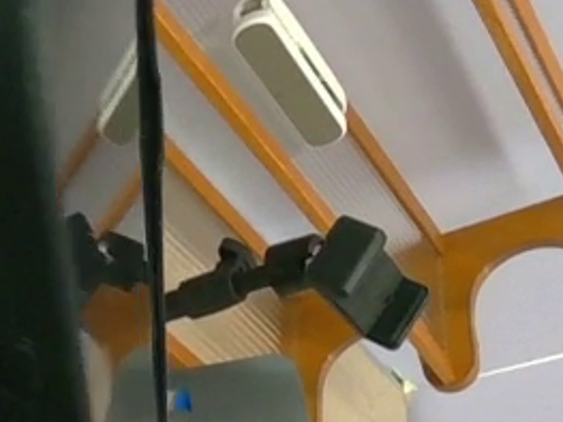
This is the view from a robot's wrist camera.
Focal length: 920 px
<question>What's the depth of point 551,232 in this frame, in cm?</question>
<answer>75.4</answer>
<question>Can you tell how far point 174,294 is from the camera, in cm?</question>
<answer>48.9</answer>
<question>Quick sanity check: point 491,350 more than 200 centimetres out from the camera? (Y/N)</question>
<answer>N</answer>
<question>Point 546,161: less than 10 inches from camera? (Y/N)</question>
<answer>N</answer>
